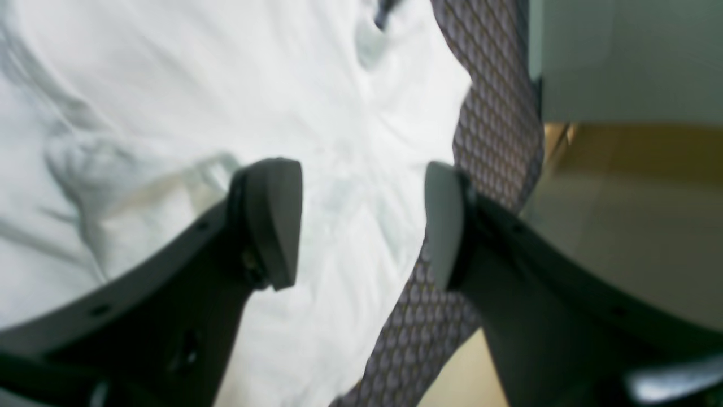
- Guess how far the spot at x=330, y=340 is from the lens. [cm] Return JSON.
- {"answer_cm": 29}
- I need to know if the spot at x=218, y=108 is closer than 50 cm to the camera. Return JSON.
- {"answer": true}
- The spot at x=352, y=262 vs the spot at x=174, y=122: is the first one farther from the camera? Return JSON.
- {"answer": true}
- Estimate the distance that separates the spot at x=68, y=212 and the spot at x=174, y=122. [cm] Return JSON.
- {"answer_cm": 7}
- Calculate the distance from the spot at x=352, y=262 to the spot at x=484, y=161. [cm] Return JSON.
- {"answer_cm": 29}
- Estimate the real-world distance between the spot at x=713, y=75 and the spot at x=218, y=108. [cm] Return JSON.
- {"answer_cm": 70}
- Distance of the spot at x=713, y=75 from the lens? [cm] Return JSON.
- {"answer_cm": 47}
